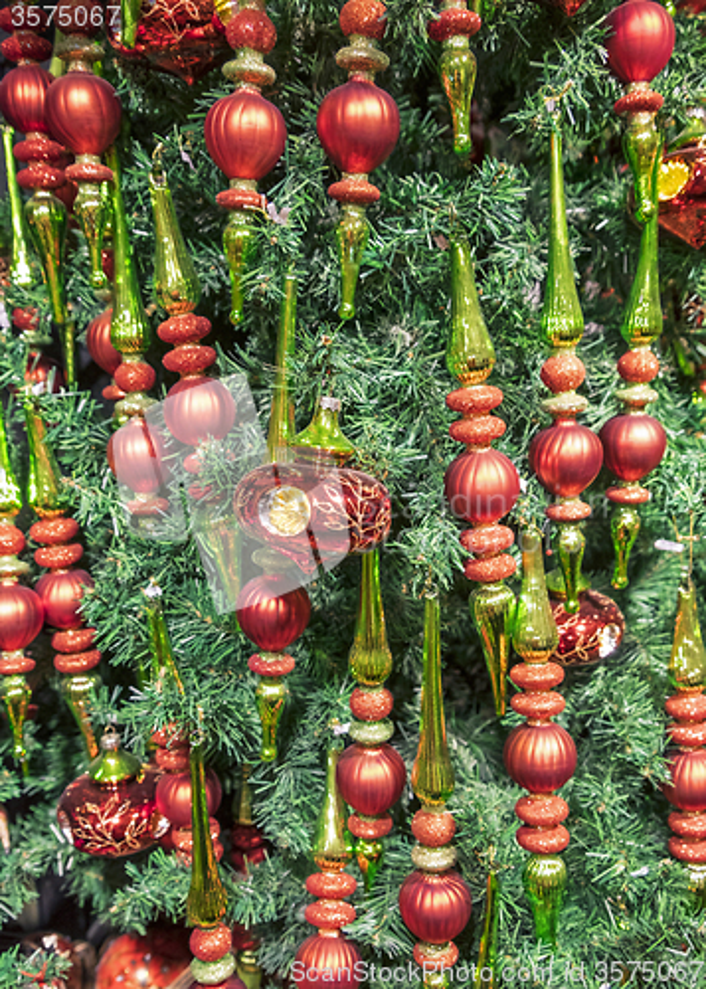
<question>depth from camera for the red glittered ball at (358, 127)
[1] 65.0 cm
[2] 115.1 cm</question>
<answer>1</answer>
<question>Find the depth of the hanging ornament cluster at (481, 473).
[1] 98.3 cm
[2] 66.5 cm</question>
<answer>2</answer>
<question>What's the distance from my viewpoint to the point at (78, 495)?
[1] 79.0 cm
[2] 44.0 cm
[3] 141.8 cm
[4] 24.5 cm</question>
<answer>1</answer>
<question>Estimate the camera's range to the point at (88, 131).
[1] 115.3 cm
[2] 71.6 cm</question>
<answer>2</answer>
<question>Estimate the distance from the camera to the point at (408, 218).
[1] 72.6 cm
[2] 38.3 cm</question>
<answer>1</answer>
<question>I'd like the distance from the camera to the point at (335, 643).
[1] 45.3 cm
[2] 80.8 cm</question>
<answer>2</answer>
